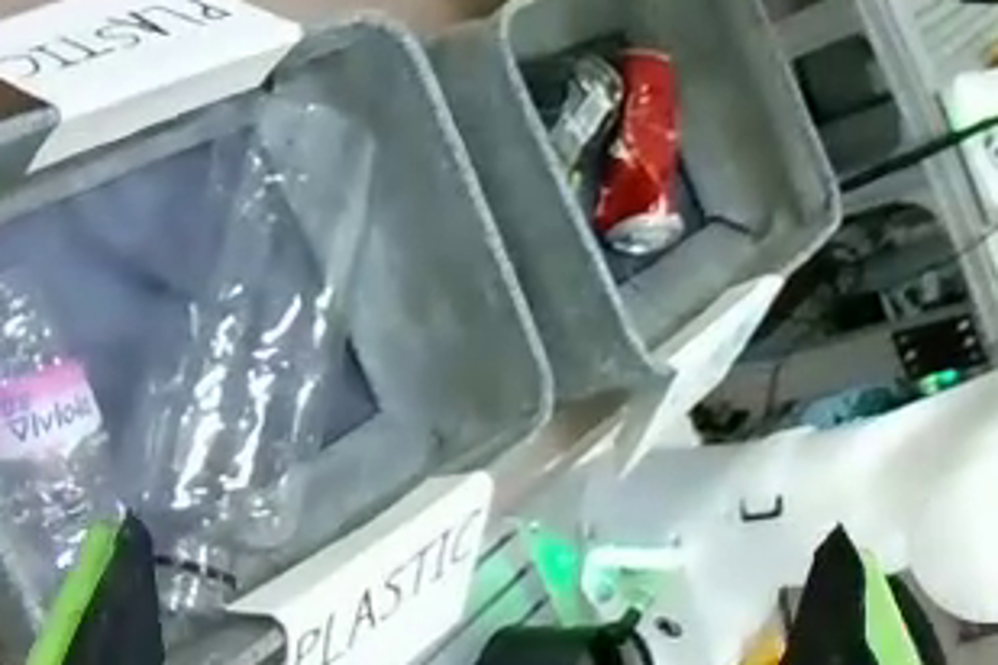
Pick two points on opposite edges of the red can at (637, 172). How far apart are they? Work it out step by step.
Physical size: about 13.7 cm
Opposite edges: (637, 50), (637, 253)
Apparent size = 253 - 50 = 203 px
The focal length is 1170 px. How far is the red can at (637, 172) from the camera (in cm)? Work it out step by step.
Distance = focal length * physical size / apparent size = 1170 * 13.7 / 203 = 79.0 cm
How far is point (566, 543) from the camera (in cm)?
87.2
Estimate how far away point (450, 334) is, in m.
0.60
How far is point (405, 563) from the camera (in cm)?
49.3
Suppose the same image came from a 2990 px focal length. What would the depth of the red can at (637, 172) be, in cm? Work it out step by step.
Distance = focal length * physical size / apparent size = 2990 * 13.7 / 203 = 201.8 cm
